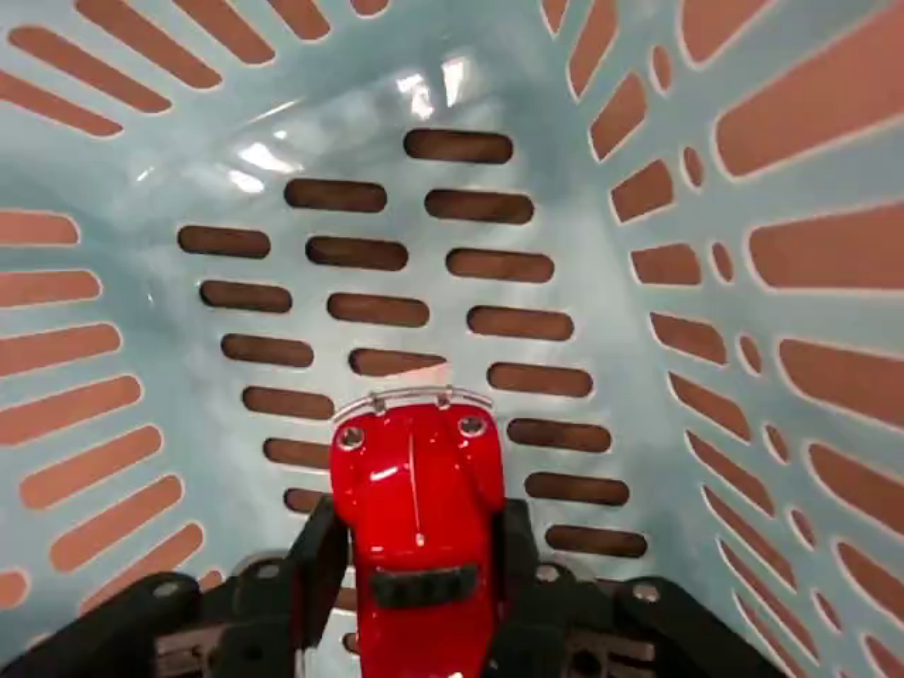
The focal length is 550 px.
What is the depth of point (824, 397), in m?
0.090
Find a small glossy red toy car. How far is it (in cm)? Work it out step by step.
Position in the image: (415, 458)
Opposite edges: (351, 532), (490, 532)
Size in pixels = 490 − 351 = 139 px
Physical size ≈ 3.3 cm
Depth = focal length × physical size / size in pixels = 550 × 3.3 / 139 = 13.1 cm
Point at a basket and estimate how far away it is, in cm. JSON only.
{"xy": [623, 211], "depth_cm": 16.0}
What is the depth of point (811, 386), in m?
0.093
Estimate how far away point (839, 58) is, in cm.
6.2
